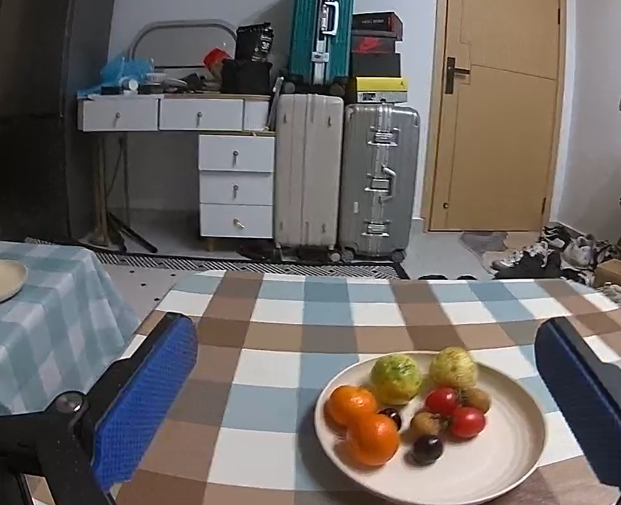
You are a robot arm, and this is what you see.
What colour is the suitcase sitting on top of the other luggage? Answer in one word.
Teal
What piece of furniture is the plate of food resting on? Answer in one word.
Table
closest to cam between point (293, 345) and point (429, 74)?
Point (293, 345).
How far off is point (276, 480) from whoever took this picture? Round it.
Approx. 0.3 meters.
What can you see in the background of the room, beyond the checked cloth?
There is a white desk with drawers, several suitcases, some stacked boxes, a wooden door and a bunch of shoes.
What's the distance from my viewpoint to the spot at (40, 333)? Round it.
Approx. 0.7 meters.
